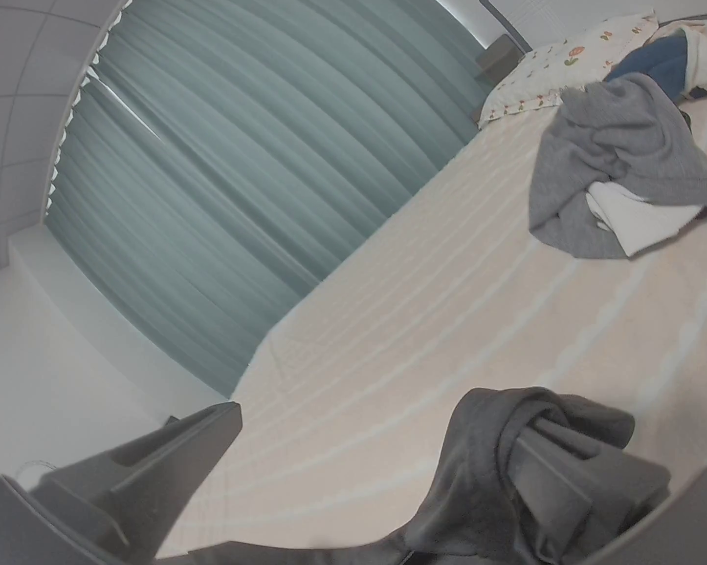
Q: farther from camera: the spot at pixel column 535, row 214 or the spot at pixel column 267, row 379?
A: spot at pixel column 267, row 379
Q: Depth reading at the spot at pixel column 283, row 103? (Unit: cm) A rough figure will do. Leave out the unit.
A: 117
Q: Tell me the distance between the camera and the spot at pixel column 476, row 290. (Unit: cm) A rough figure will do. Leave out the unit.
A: 35
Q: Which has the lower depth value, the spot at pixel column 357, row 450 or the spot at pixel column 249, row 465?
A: spot at pixel column 357, row 450
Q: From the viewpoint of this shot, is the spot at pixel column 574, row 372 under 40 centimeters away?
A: Yes.
